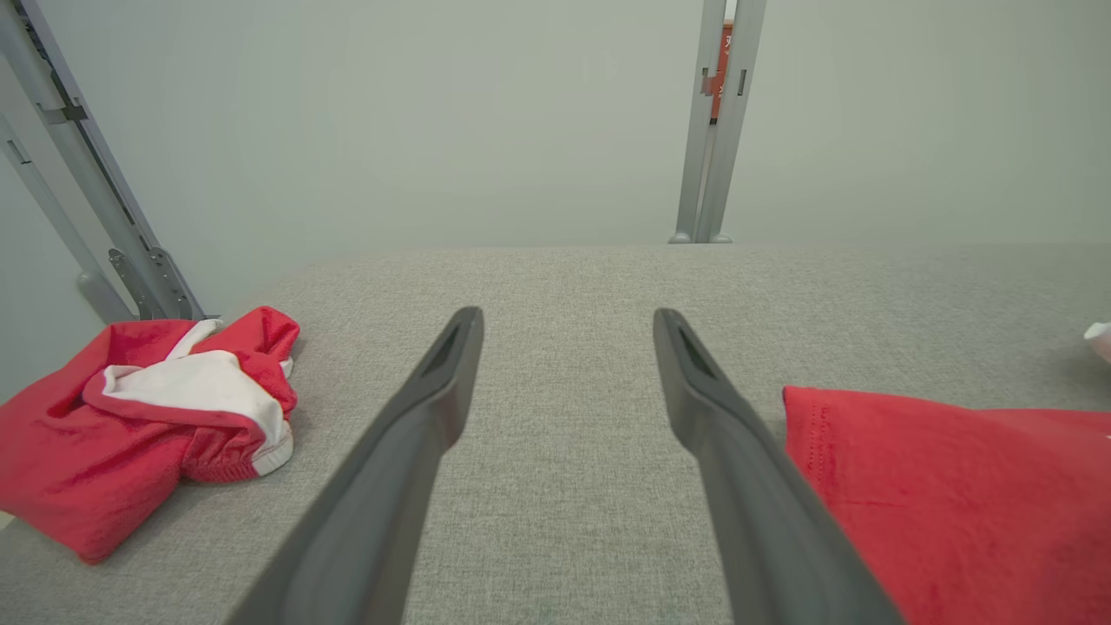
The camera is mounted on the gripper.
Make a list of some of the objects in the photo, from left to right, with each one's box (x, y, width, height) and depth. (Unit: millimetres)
1. red and white garment: [0, 307, 299, 256]; 191 mm
2. grey metal post: [669, 0, 57, 243]; 598 mm
3. grey metal post: [695, 0, 71, 243]; 595 mm

